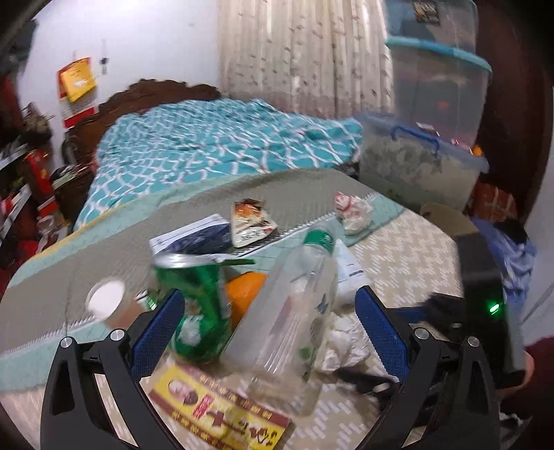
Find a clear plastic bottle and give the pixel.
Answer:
[294,322]

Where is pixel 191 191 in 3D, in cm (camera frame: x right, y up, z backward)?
(-20.1, 10.3, -49.8)

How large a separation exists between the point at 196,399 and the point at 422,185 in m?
0.713

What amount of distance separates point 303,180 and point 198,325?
1.536 ft

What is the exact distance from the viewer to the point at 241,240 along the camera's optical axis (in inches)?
14.07

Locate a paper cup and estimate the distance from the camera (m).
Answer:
(107,305), 0.147 m

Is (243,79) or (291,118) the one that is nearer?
(291,118)

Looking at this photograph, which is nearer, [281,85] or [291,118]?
[291,118]

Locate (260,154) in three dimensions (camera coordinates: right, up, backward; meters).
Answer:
(-0.042, 0.272, -0.706)

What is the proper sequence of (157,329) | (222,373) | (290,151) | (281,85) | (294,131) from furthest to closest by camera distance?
1. (281,85)
2. (294,131)
3. (290,151)
4. (222,373)
5. (157,329)

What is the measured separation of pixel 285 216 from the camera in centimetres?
41.6

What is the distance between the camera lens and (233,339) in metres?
0.146

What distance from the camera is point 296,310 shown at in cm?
15.1

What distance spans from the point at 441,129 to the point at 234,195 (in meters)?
0.652

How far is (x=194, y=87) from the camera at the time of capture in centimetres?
183.8

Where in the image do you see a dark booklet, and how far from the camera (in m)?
(197, 235), 0.297 m

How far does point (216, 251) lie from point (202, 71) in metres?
2.471

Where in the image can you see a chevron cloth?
(409, 249)

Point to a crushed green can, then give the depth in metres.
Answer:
(197,308), 0.162 metres

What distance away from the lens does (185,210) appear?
1.454ft

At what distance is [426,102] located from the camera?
429 millimetres

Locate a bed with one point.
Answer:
(215, 145)

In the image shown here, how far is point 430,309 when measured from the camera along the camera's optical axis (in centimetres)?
16.3
